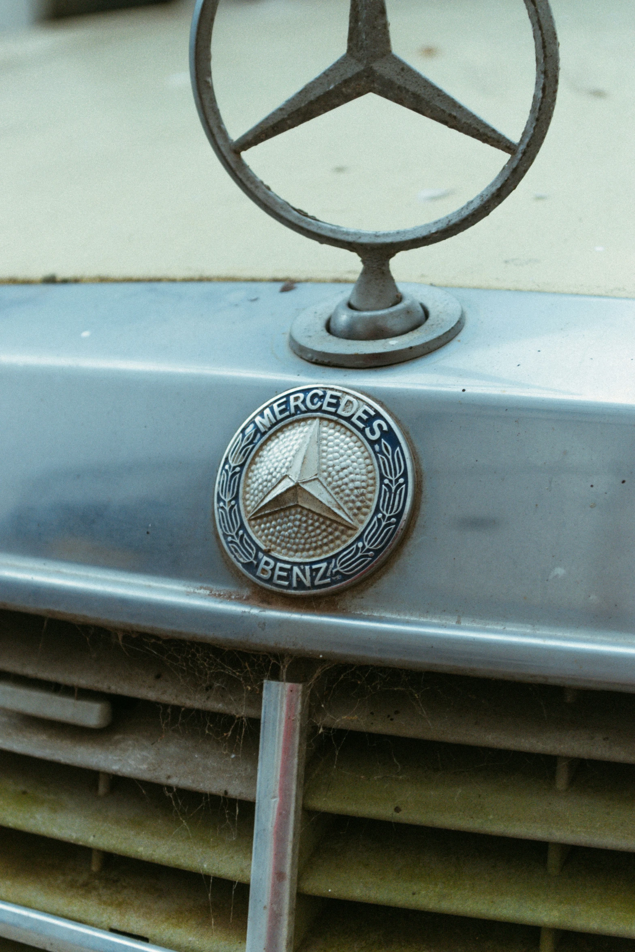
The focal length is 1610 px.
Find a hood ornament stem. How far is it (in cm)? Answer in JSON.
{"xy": [374, 284], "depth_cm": 35.6}
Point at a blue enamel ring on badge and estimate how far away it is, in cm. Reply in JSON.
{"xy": [313, 490], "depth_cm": 33.6}
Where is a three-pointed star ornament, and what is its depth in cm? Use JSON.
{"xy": [304, 485], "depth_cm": 33.7}
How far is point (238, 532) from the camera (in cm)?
34.3
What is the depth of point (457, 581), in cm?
32.9
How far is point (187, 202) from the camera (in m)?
0.45
